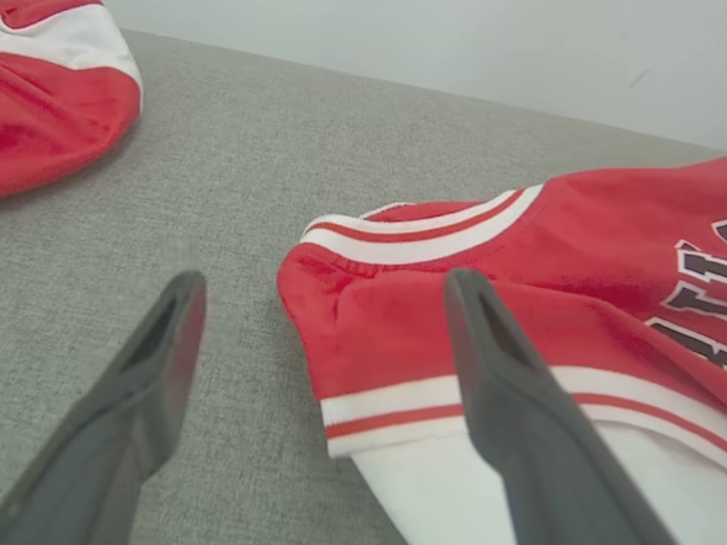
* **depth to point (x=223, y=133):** 30.4 cm.
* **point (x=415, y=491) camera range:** 16.5 cm.
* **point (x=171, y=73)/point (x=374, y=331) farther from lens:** Point (x=171, y=73).
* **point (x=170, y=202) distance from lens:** 25.0 cm.
